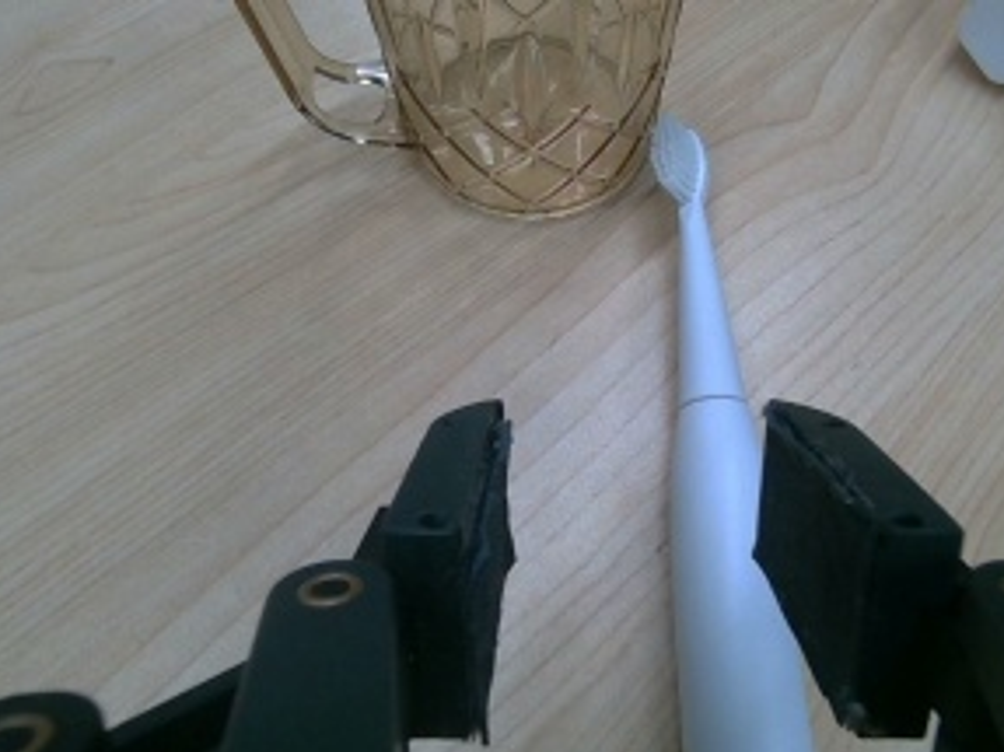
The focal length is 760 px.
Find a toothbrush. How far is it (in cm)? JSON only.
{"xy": [743, 701], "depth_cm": 14.4}
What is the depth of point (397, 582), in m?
0.073
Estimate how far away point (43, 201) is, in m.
0.209
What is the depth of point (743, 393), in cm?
17.2
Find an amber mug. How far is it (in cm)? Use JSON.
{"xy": [522, 78], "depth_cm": 16.7}
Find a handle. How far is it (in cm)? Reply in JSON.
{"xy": [295, 61], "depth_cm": 18.9}
